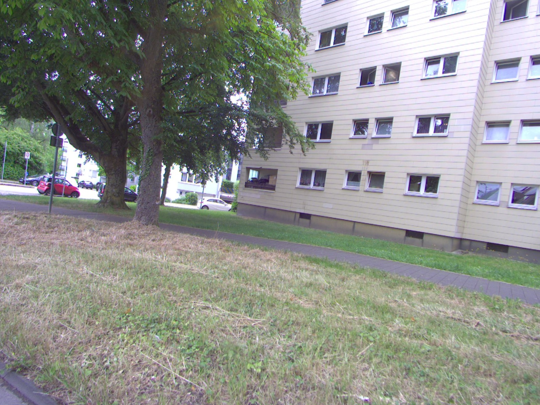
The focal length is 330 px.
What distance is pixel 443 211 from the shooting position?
14884 millimetres

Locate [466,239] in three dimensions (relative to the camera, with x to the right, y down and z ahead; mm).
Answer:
(8986, 1634, 15608)

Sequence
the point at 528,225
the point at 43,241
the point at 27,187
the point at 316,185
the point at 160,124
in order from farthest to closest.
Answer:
the point at 27,187, the point at 316,185, the point at 528,225, the point at 160,124, the point at 43,241

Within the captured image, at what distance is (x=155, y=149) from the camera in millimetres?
8388

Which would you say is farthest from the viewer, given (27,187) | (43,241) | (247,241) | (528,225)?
(27,187)

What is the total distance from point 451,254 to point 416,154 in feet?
16.1

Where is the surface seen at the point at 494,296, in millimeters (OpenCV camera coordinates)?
(4132, 1664, 6264)

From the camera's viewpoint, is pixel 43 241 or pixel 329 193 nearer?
pixel 43 241

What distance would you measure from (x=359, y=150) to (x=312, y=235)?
18.4ft

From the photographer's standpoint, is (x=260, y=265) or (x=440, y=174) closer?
(x=260, y=265)

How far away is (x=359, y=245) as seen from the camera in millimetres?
12034

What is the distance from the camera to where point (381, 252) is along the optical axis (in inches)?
432

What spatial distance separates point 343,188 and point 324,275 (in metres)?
12.6

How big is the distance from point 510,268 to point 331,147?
32.8 ft

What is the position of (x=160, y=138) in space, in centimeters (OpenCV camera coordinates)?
(-268, -152, 813)

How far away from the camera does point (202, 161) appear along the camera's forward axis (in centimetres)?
1995

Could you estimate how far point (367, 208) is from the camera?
17.1 meters

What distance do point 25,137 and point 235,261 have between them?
153 ft

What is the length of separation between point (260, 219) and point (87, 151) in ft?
34.4

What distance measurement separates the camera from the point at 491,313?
513 cm

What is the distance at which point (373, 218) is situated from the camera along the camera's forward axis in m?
16.9

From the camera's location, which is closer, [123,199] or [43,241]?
[43,241]

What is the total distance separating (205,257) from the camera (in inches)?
235
